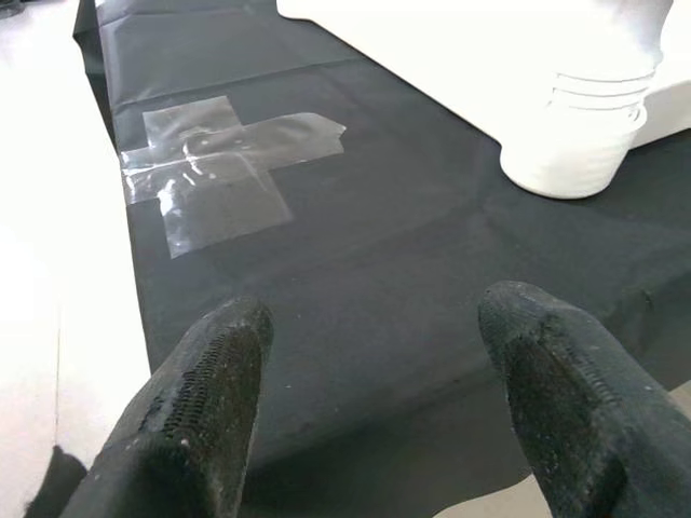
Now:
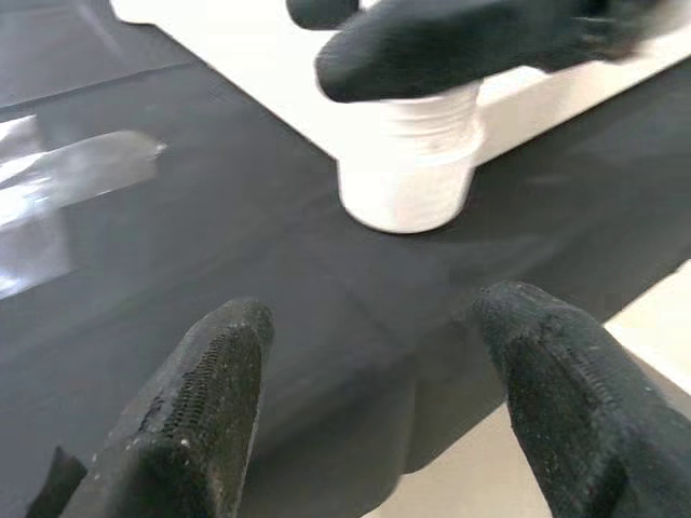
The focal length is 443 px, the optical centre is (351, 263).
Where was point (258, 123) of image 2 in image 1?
[425, 113]
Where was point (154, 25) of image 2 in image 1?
[312, 20]
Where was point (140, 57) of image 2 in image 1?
[305, 51]
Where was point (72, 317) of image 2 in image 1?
[299, 258]
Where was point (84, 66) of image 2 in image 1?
[259, 56]
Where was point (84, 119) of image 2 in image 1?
[270, 100]
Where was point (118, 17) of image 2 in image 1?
[279, 14]
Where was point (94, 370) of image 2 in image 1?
[327, 300]
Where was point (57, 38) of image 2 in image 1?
[230, 32]
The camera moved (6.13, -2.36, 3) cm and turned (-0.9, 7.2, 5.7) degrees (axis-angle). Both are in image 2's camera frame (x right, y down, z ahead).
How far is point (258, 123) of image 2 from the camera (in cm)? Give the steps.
Same point in image 1: (425, 113)
Lens distortion: small
With the camera's turn undone = (425, 113) rotated by (0.9, -7.2, -5.7) degrees = (354, 103)
Parallax in x = 354 - 258 = 96 px
Pixels from centre = 354 - 351 = 3 px
Depth = (focal length * move right - pixels from centre * move ahead) / parallax = (443 * 6.13 - 3 * 3) / 96 = (2715.59 - 9) / 96 = 2706.59 / 96 = 28.2 cm
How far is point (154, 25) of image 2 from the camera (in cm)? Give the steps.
Same point in image 1: (312, 20)
Lens distortion: small
With the camera's turn undone = (312, 20) rotated by (0.9, -7.2, -5.7) degrees = (229, 13)
Parallax in x = 229 - 154 = 75 px
Pixels from centre = 229 - 351 = -122 px
Depth = (focal length * move right - pixels from centre * move ahead) / parallax = (443 * 6.13 - (-122) * 3) / 75 = (2715.59 - (-366)) / 75 = 3081.59 / 75 = 41.1 cm
